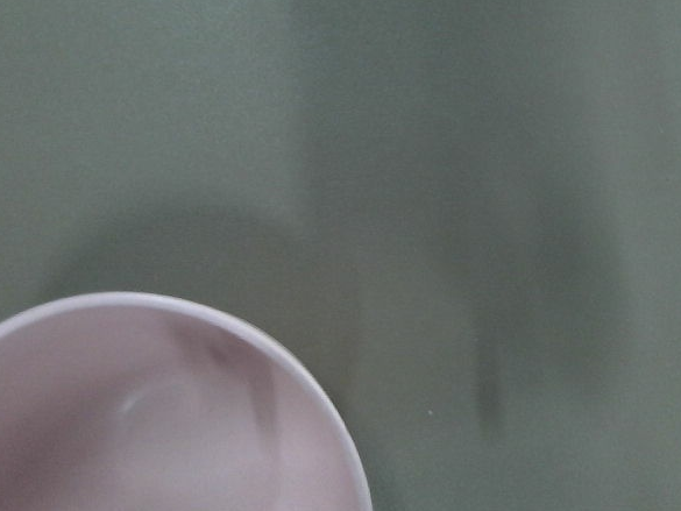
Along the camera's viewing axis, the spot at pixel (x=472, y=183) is 0.192 metres out.
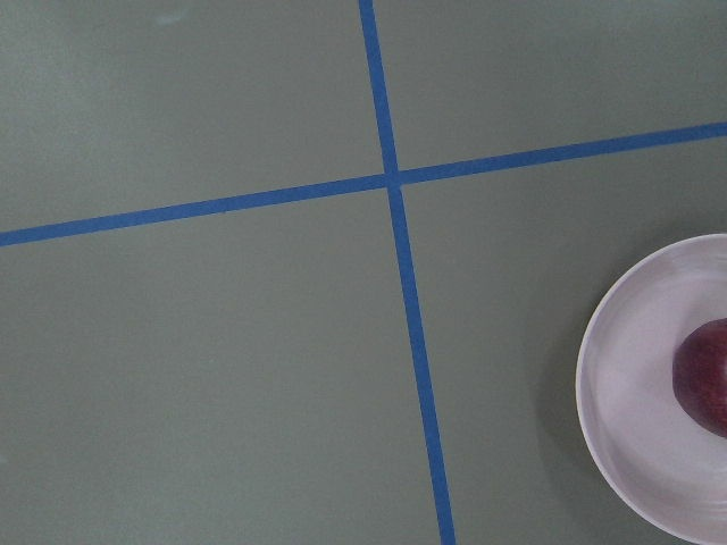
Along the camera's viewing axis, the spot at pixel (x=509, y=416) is 0.362 metres out.
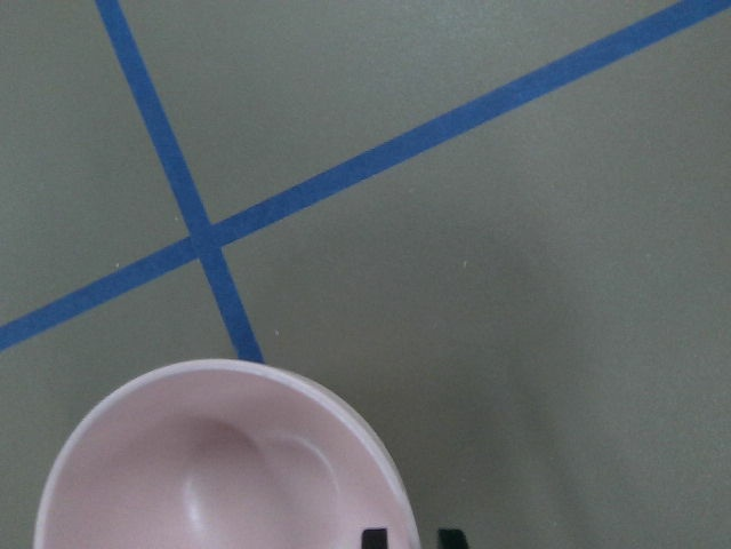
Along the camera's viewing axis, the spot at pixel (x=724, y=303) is 0.191 metres out.
